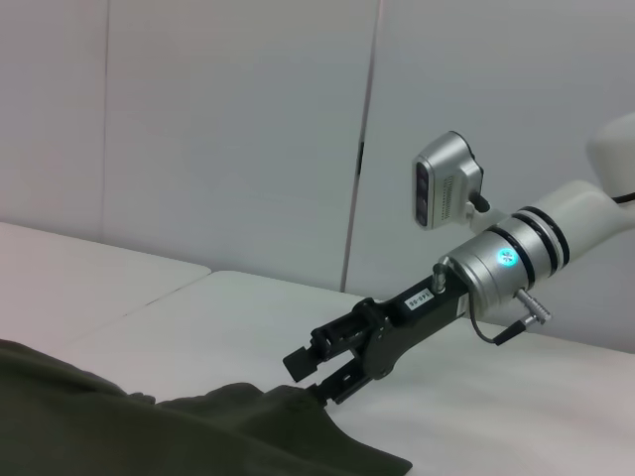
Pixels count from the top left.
[INFO] distance between the spot at column 591, row 425 and the spot at column 282, row 374 (mm): 273
[INFO] depth of the spot at column 31, row 244 (mm): 869
[INFO] farther target (the spot at column 282, row 374, the spot at column 107, row 411): spot at column 282, row 374
[INFO] estimated depth of the spot at column 591, row 425 (mm): 526
[INFO] distance between the spot at column 31, row 244 and the spot at column 310, row 367 (mm): 582
[INFO] the spot at column 310, row 367 z-depth (mm): 454
